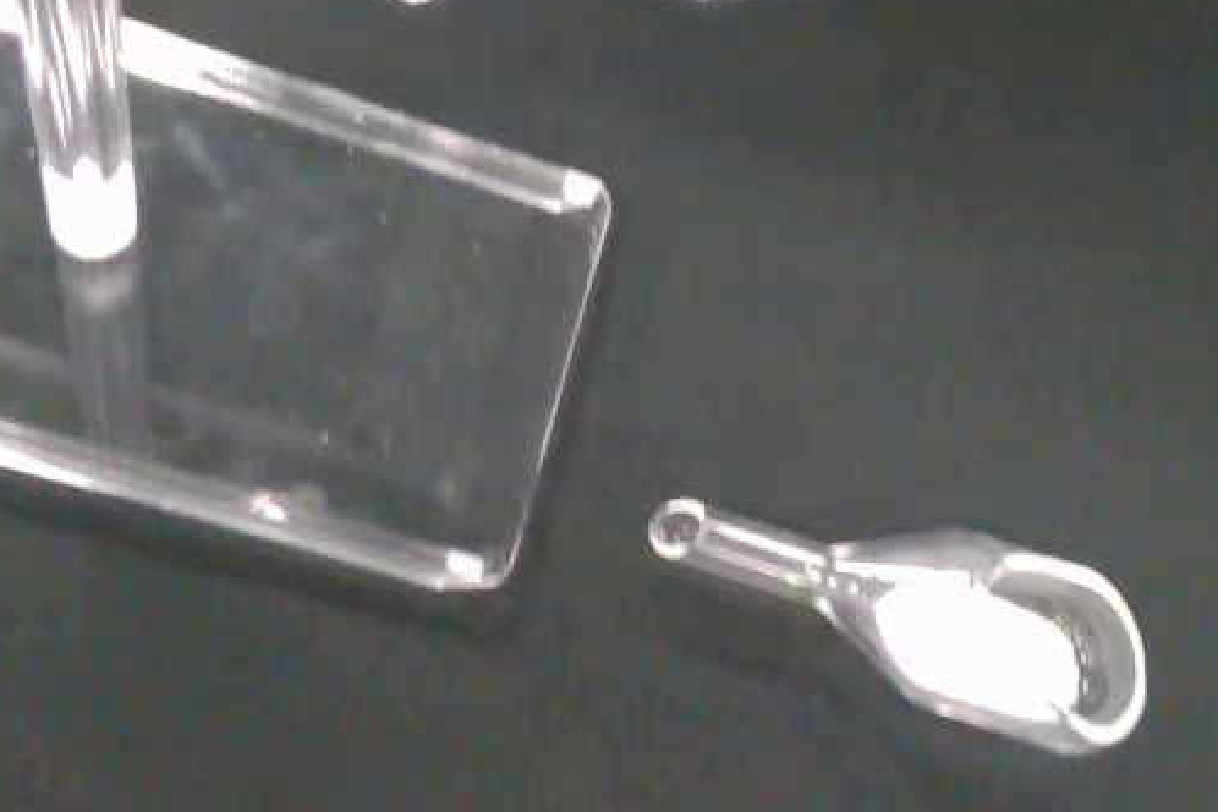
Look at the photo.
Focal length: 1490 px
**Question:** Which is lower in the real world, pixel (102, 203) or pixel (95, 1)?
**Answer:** Pixel (102, 203).

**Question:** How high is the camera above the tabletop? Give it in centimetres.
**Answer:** Around 29.3 centimetres.

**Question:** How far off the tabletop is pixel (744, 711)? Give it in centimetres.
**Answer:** Around 0.0 centimetres.

